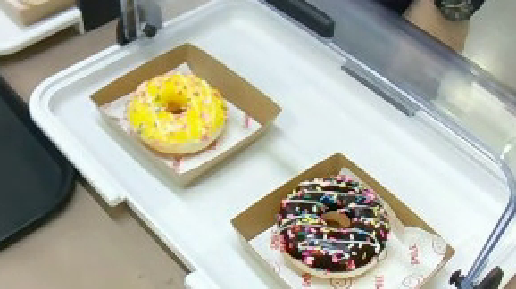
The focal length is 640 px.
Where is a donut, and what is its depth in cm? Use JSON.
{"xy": [332, 222], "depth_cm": 51.1}
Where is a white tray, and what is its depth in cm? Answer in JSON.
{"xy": [284, 61], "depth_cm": 70.2}
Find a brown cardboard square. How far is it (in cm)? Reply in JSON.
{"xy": [233, 86], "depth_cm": 65.0}
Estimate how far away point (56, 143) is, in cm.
59.9
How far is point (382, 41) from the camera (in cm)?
42.4
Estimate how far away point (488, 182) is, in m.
0.566
